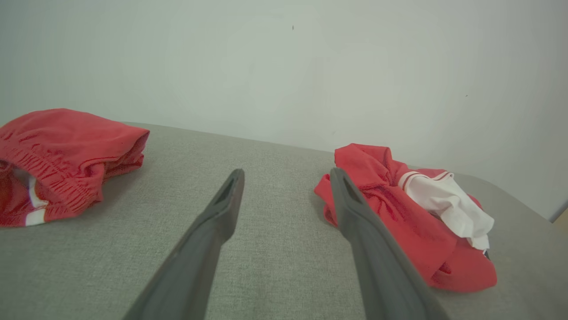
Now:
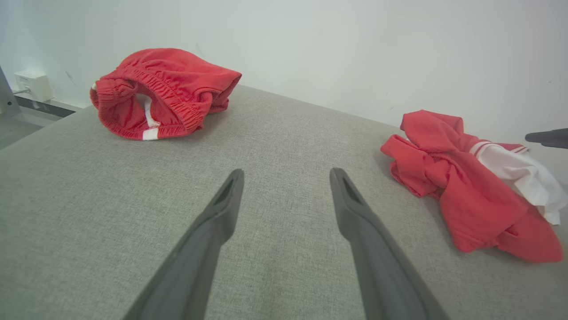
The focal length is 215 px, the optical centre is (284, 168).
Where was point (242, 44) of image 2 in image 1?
[171, 83]
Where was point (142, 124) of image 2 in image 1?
[25, 205]
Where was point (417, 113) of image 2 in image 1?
[347, 147]
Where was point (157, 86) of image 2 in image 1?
[33, 163]
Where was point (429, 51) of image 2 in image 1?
[356, 79]
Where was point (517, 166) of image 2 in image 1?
[442, 196]
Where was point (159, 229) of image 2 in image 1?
out of view
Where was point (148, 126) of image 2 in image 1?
[33, 207]
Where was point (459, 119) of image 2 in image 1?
[387, 149]
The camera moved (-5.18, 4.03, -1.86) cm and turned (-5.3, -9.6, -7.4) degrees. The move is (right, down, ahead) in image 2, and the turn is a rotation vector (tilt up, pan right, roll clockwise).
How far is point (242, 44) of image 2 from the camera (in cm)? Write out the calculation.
Same point in image 1: (171, 83)
Lens distortion: small
Without the rotation = (171, 83) rotated by (5.3, 9.6, 7.4) degrees = (222, 54)
Disparity in x = 222 - 242 = -20 px
Pixels from centre = 222 - 284 = -62 px
Depth = (focal length × move right - pixels from centre × move ahead) / disparity = (215 × (-5.18) - (-62) × (-1.86)) / (-20) = (-1113.7 - 115.32) / (-20) = -1229.02 / (-20) = 61.5 cm
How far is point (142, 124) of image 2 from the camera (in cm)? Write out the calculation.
Same point in image 1: (25, 205)
Lens distortion: too large to triangulate
Depth by eye ≈ 26.8 cm
